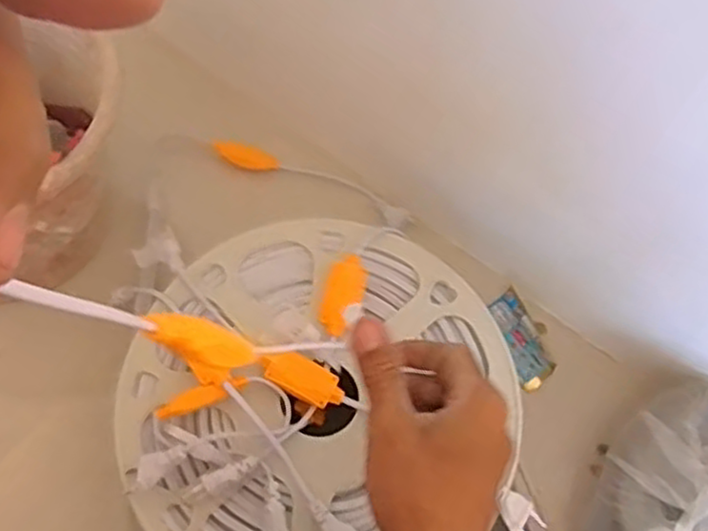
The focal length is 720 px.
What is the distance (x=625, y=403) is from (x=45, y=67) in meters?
0.583

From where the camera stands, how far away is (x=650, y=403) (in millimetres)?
587

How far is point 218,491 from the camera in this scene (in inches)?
20.01

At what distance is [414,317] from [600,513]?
0.684ft

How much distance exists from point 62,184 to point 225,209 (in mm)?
240

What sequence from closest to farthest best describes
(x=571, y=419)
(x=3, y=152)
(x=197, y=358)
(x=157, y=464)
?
(x=3, y=152) < (x=197, y=358) < (x=157, y=464) < (x=571, y=419)

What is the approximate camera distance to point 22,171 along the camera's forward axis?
4.92 inches

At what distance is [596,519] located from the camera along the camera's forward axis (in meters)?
0.563

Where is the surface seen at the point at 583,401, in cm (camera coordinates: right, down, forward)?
(19.7, 11.7, 62.4)

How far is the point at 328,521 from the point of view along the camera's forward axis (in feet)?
1.645

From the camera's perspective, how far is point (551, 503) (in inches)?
24.30

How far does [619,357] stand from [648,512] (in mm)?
127

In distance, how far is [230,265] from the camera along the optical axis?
583 mm

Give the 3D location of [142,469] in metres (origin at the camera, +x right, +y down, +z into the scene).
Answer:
(-0.146, 0.141, 0.498)

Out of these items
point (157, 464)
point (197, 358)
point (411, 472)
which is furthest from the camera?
point (157, 464)

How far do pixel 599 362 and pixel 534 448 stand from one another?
9.5cm

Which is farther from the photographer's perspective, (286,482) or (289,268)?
(289,268)

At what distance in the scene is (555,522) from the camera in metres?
0.611

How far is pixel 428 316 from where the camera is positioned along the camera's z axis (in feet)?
1.894

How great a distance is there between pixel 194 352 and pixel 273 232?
332 millimetres

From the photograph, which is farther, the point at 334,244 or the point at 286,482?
the point at 334,244

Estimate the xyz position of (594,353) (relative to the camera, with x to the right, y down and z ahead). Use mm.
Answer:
(208, 76, 630)

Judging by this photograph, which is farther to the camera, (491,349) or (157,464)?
(491,349)
